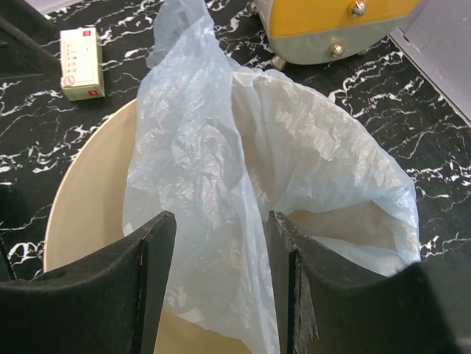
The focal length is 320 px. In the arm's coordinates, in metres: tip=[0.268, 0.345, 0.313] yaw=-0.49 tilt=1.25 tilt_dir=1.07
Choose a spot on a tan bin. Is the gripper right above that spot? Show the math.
Tan bin: at (85, 228)
Going straight down, the gripper lands at: (220, 238)
Error right in the picture ≈ -0.092 m
Error up in the picture ≈ 0.012 m
Picture right, in the arm's axes = (cos(yaw), sin(yaw)) = (cos(-0.49), sin(-0.49)) = (0.882, -0.471)
Picture up, in the arm's axes = (-sin(yaw), cos(yaw)) = (0.471, 0.882)
Move = error right * picture right + error up * picture up = -0.092 * (0.882, -0.471) + 0.012 * (0.471, 0.882) = (-0.075, 0.054) m
New position = tip + move = (0.268, 0.345) + (-0.075, 0.054) = (0.193, 0.399) m
Length of the move = sqrt((-0.075)^2 + 0.054^2) = 0.092 m
Lined up (within 0.02 m)? 0.092 >= 0.02, so no
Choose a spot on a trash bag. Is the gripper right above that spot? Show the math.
Trash bag: at (319, 176)
Going straight down, the gripper lands at: (220, 238)
Error right in the picture ≈ 0.072 m
Error up in the picture ≈ 0.050 m
Picture right, in the arm's axes = (cos(yaw), sin(yaw)) = (cos(-0.49), sin(-0.49)) = (0.882, -0.471)
Picture up, in the arm's axes = (-sin(yaw), cos(yaw)) = (0.471, 0.882)
Move = error right * picture right + error up * picture up = 0.072 * (0.882, -0.471) + 0.050 * (0.471, 0.882) = (0.087, 0.010) m
New position = tip + move = (0.268, 0.345) + (0.087, 0.010) = (0.355, 0.355) m
Length of the move = sqrt(0.087^2 + 0.010^2) = 0.088 m
Lined up (within 0.02 m)? 0.088 >= 0.02, so no
